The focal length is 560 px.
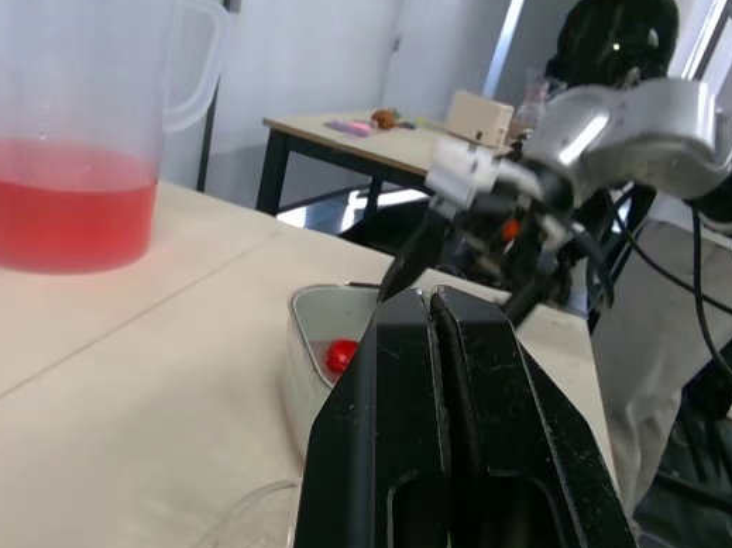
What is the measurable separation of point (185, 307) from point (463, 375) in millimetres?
475

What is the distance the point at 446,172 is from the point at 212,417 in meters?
0.23

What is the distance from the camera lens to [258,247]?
66.6cm

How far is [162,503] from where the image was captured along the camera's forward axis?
310 millimetres

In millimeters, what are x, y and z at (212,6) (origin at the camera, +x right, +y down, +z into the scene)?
(-144, -251, 515)

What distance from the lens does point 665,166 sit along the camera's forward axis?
1.093 feet

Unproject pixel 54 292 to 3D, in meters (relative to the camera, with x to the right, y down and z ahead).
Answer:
(-0.268, 0.016, 0.480)

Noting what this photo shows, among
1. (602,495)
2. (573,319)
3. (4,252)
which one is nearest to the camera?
(602,495)

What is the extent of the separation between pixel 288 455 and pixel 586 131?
28.0 centimetres

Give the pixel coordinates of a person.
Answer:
(615, 30)

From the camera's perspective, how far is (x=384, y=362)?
6.7 centimetres

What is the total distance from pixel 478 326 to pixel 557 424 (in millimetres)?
16

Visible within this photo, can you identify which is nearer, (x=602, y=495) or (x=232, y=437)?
(x=602, y=495)

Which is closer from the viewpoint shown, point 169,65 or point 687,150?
point 687,150

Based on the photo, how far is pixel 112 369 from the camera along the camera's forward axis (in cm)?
40.5

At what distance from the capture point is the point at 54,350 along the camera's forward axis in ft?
1.34

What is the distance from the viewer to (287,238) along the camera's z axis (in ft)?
2.32

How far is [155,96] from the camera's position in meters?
0.52
